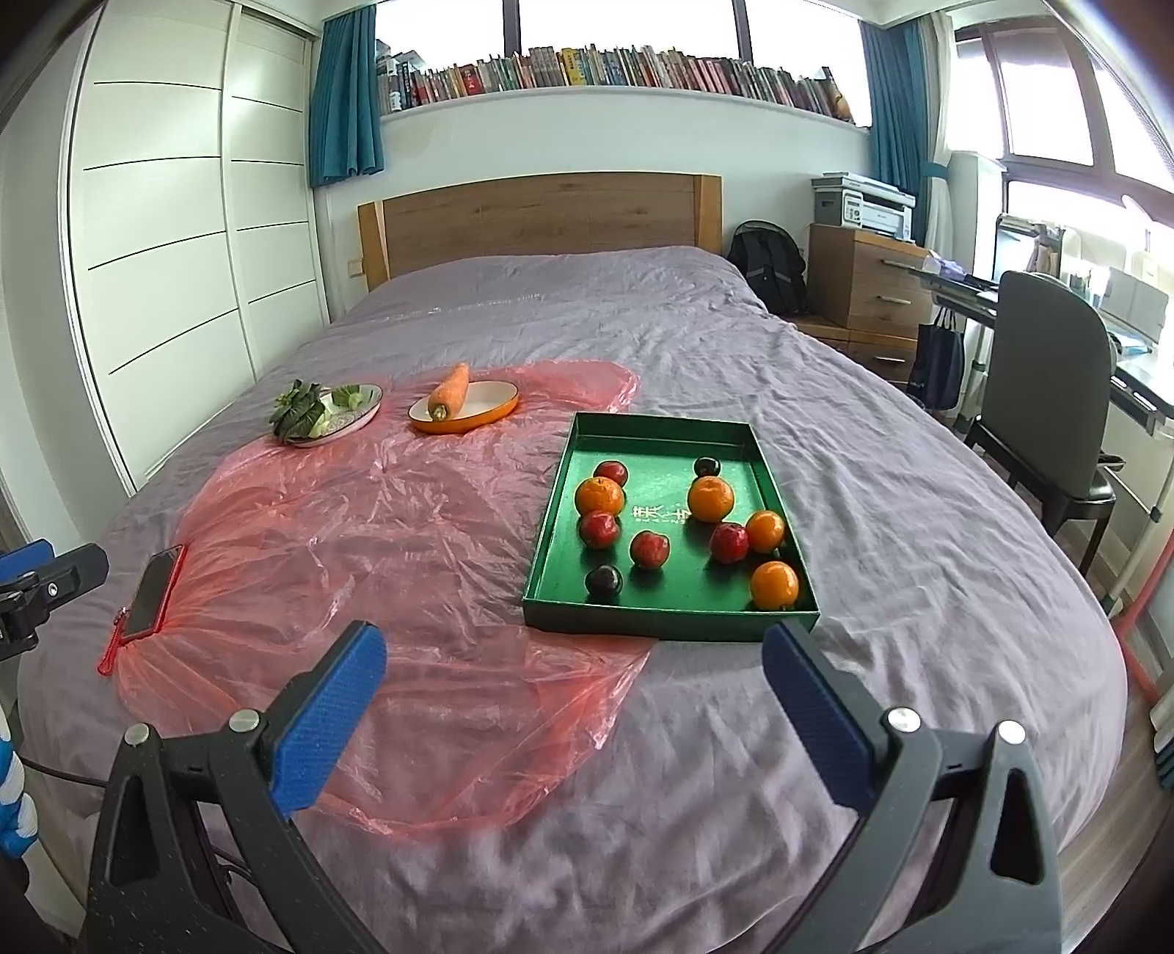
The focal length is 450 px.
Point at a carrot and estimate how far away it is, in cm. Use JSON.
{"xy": [446, 402], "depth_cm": 61.6}
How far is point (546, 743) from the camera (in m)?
0.24
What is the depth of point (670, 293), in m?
1.30
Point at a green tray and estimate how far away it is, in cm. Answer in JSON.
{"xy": [695, 597], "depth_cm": 34.3}
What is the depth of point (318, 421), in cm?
63.2
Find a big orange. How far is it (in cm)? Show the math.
Position in the image: (711, 498)
Endpoints: (711, 476), (711, 522)
Apparent size = 522 − 476 = 46 px
Physical size ≈ 4.3 cm
Depth = focal length × physical size / apparent size = 450 × 4.3 / 46 = 42.1 cm
